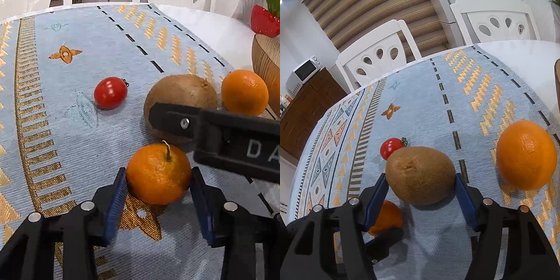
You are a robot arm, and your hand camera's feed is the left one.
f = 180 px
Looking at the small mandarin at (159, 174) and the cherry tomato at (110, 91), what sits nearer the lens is the small mandarin.
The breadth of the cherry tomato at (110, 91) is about 0.029 m.
